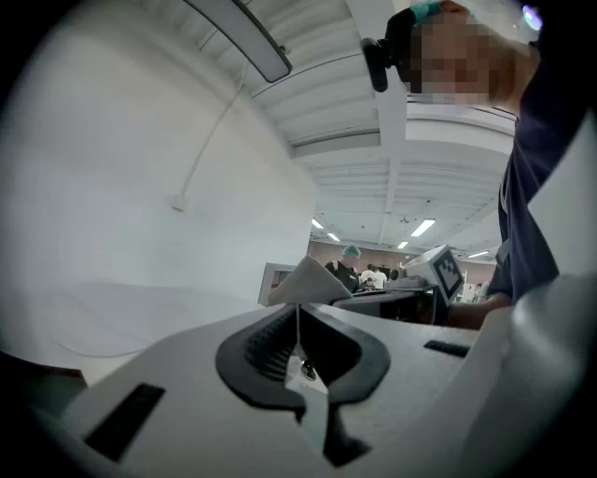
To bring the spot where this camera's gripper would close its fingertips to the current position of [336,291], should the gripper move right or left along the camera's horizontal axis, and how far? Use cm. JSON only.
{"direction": "right", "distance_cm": 3.9}

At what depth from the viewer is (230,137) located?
1.002 metres

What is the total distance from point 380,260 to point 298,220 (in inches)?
134.10

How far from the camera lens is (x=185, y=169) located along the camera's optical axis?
2.487ft

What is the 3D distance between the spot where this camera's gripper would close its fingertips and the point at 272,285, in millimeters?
1538

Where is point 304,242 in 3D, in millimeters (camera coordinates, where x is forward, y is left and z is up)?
(2362, -121, -74)

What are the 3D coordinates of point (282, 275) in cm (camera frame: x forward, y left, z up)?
(173.2, 19.0, -47.8)

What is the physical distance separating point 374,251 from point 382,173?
9.746ft

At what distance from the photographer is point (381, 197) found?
249.6cm

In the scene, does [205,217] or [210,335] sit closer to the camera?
[210,335]

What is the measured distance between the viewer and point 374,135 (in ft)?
4.011

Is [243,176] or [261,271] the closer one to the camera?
[243,176]

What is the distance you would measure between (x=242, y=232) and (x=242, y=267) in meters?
0.337

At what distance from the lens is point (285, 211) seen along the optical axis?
1811 mm

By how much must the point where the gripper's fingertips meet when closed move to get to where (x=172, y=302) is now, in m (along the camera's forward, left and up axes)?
(0.561, 0.798, -0.358)

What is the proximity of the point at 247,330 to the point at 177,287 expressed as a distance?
1126mm

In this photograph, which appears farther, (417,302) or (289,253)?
(289,253)

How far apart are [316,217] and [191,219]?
10.389 ft

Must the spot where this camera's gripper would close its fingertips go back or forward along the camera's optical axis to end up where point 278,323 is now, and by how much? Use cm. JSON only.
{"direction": "back", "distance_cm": 2.5}

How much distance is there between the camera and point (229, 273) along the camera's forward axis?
1.171 meters

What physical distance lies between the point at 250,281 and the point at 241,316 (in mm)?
1446

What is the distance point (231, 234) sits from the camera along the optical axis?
1.166m

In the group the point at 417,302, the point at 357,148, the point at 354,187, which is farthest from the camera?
the point at 354,187

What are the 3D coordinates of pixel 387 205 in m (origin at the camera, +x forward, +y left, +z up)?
(2.470, -1.775, 0.631)

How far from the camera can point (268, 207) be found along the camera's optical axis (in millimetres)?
1526

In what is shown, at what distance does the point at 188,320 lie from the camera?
0.559 meters

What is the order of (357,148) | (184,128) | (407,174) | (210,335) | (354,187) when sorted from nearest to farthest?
(210,335)
(184,128)
(357,148)
(407,174)
(354,187)
